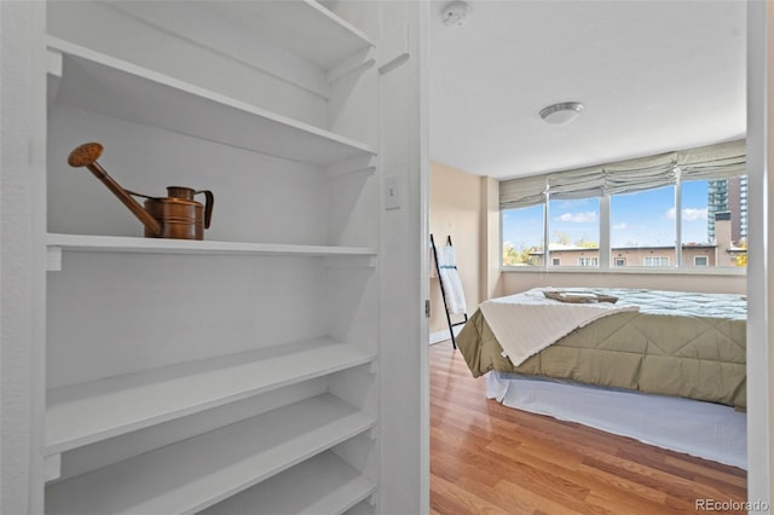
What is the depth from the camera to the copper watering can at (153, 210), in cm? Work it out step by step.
Edge pixels: (67, 161), (211, 223)
Physical size parallel to the image plane ~ 39.4 cm
Size in the image = sqrt((211 - 67)**2 + (223 - 161)**2) = 157 px
Focal length ~ 340 px
Distance from the camera = focal length * physical size / size in the image = 340 * 39.4 / 157 = 85.3 cm
